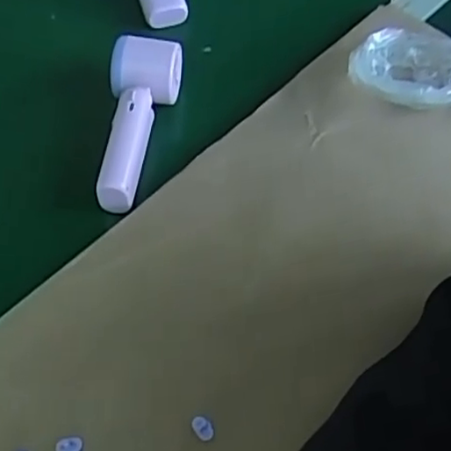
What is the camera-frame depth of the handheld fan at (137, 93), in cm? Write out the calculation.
Edge pixels: (147, 37), (126, 212)
Real span parallel to the image plane ≈ 15.0 cm
Span in the image = sqrt((147 - 126)^2 + (212 - 37)^2) = 176 px
Focal length ≈ 660 px
Distance = focal length * real span / span in the image = 660 * 15.0 / 176 = 56.2 cm
